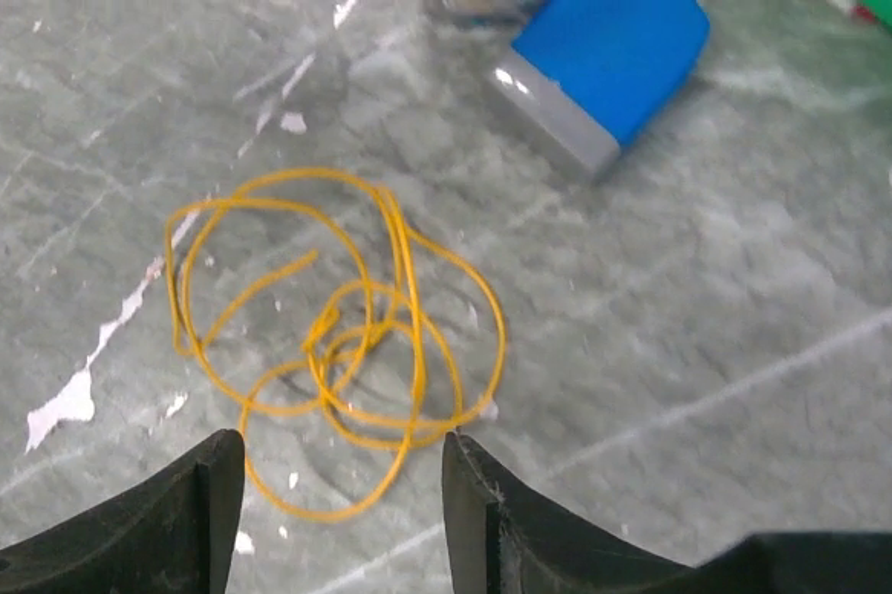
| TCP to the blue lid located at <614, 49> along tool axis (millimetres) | 98 |
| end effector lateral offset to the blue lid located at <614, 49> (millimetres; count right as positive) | +72 |
